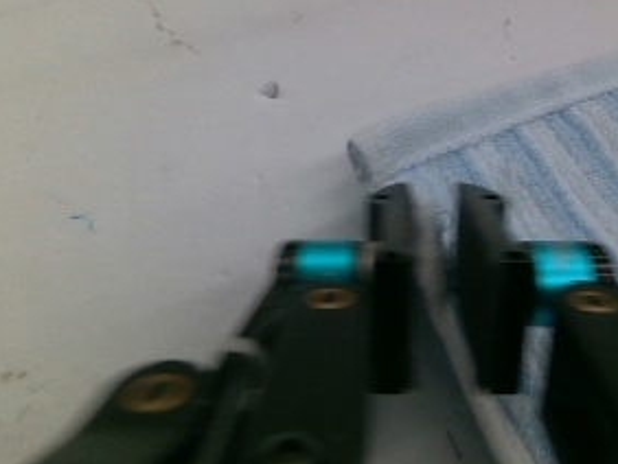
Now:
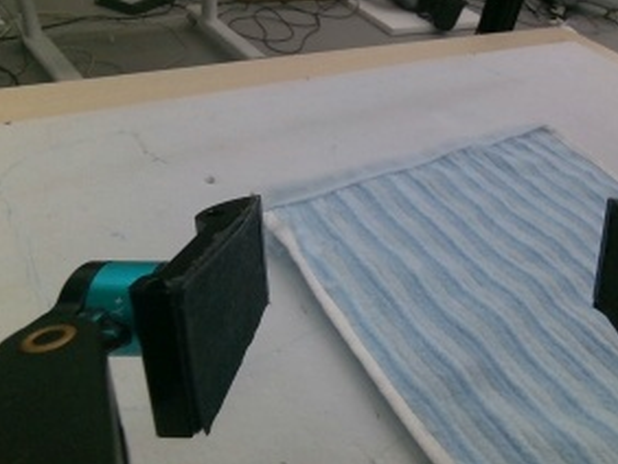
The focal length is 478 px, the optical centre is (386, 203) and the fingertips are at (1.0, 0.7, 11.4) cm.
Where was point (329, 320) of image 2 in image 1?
out of view
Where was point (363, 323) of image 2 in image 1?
out of view
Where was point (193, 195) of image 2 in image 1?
[237, 127]
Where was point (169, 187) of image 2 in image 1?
[194, 105]
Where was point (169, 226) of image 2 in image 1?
[182, 199]
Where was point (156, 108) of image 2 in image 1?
out of view
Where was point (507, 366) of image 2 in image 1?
out of view
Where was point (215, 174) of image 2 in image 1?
[283, 77]
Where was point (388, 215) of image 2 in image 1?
out of view
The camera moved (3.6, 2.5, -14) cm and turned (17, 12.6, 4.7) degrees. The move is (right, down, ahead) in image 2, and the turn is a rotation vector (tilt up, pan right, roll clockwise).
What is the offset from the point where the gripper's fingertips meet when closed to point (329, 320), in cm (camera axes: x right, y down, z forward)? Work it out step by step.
In image 1: out of view, so can't triangulate
Estimated depth ≈ 21.3 cm
Right of the camera = (x - centre x) × depth / focal length = (329 - 386) × 21.3 / 478 = -2.5 cm
Down from the camera = (y - centre y) × depth / focal length = (320 - 203) × 21.3 / 478 = 5.2 cm
Offset = (right, down, depth) - fingertips = (-2.5, 5.2, 21.3) - (1.0, 0.7, 11.4) = (-3.5, 4.5, 9.9) cm
Between the fingers? no
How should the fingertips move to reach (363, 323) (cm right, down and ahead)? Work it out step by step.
In image 1: out of view, so can't triangulate
Estimated depth ≈ 21.6 cm
Right of the camera = (x - centre x) × depth / focal length = (363 - 386) × 21.6 / 478 = -1.0 cm
Down from the camera = (y - centre y) × depth / focal length = (323 - 203) × 21.6 / 478 = 5.4 cm
Offset = (right, down, depth) - fingertips = (-1.0, 5.4, 21.6) - (1.0, 0.7, 11.4) = (-2.0, 4.7, 10.2) cm
Between the fingers? no
